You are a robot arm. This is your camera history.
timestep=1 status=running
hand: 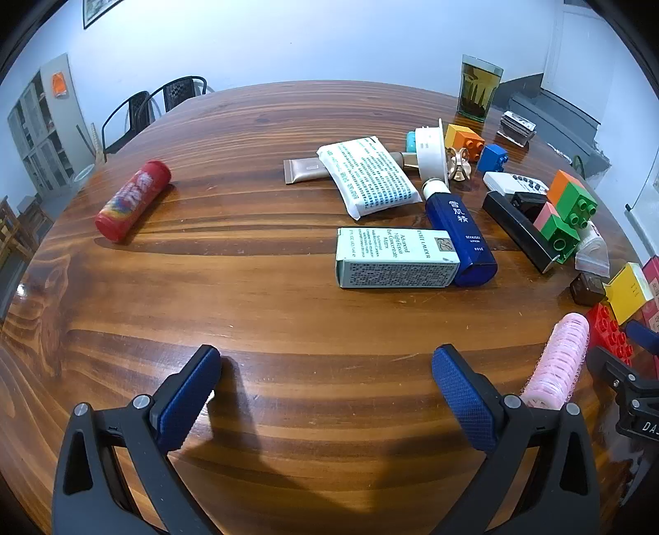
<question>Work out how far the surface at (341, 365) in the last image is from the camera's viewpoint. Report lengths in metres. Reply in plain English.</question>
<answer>Depth: 0.113 m.</answer>
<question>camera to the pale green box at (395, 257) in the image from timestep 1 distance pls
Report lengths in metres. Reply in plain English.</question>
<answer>It's 0.120 m away.</answer>
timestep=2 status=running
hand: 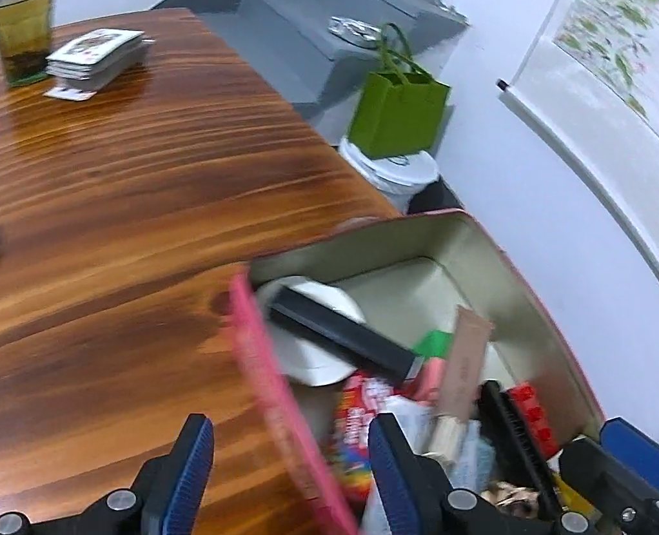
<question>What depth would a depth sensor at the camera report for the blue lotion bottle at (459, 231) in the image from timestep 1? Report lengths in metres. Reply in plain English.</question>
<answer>It's about 0.136 m away.</answer>
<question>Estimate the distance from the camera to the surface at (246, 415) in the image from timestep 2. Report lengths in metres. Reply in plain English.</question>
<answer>About 0.196 m from the camera.</answer>
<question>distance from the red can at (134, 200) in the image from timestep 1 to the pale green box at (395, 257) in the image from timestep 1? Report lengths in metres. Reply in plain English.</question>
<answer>approx 0.214 m</answer>
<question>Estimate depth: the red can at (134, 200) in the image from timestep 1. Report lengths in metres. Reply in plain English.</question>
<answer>I'd estimate 0.167 m.</answer>
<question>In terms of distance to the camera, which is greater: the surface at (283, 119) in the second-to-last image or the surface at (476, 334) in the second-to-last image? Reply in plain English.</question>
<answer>The surface at (283, 119) in the second-to-last image is further.</answer>
